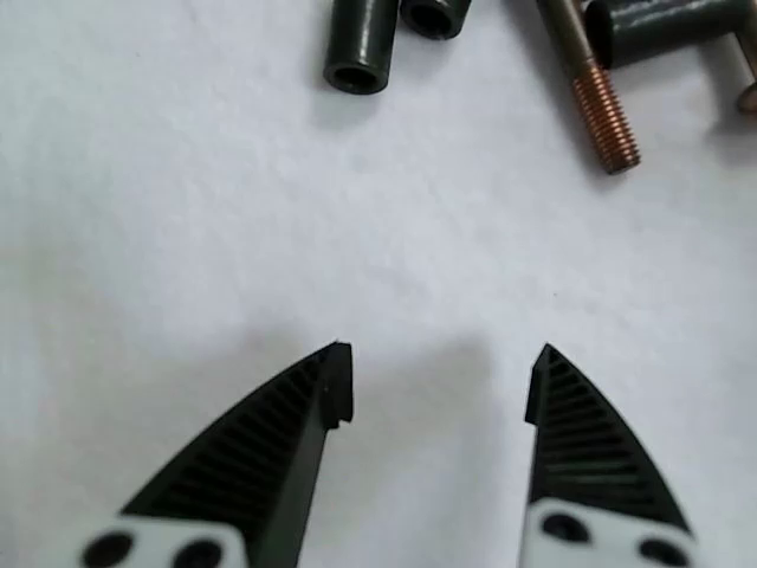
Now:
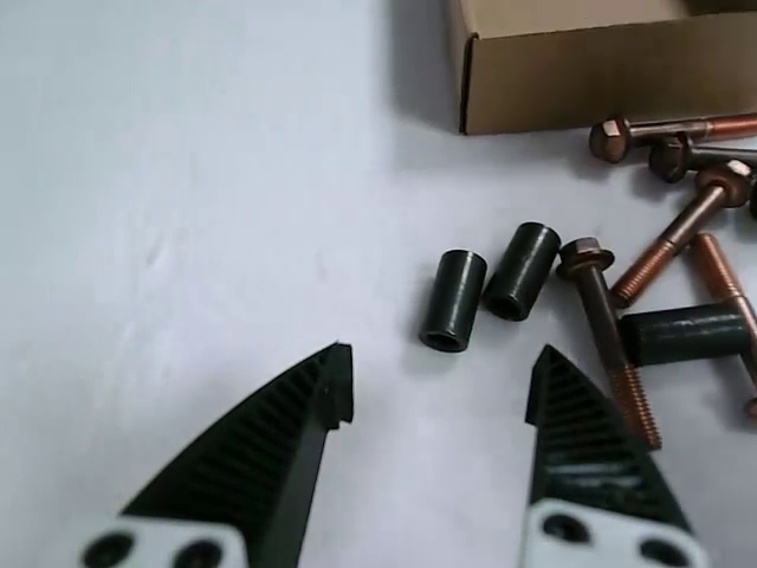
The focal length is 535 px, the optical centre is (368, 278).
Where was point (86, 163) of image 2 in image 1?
out of view
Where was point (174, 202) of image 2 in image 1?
out of view
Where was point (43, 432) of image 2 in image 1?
out of view
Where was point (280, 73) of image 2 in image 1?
out of view
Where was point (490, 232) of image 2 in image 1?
out of view
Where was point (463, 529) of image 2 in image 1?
[403, 297]
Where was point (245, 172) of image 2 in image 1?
out of view
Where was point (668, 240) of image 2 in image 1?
out of view
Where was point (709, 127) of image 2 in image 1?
out of view
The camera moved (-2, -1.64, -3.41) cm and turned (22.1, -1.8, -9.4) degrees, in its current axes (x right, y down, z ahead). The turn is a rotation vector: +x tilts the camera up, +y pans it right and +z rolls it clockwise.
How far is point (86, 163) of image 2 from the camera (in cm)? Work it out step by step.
Same point in image 1: out of view, so can't triangulate
Depth ≈ 24.2 cm
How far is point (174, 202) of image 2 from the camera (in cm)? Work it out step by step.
Same point in image 1: out of view, so can't triangulate
Depth ≈ 22.8 cm
